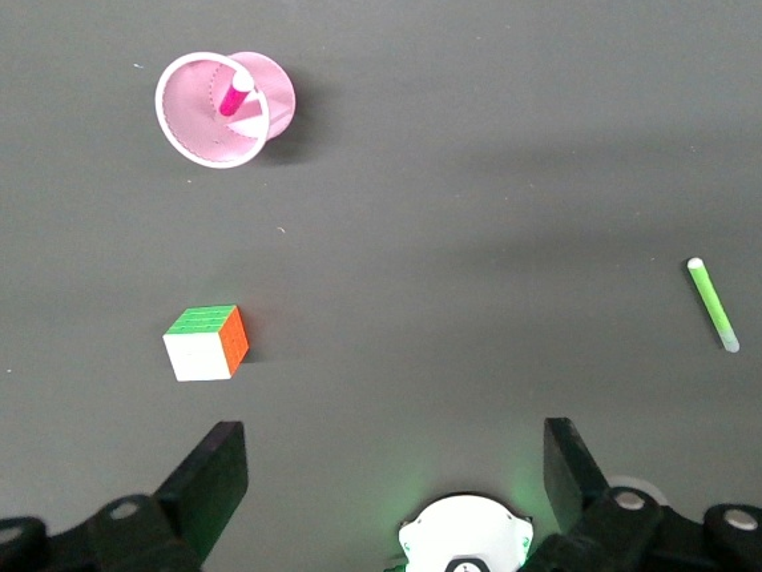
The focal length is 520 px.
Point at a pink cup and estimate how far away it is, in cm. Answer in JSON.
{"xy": [217, 125], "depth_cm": 46.6}
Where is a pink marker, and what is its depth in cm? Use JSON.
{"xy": [241, 87], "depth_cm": 38.8}
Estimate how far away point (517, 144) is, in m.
0.507
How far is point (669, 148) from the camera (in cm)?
50.5
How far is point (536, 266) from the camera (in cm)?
56.1
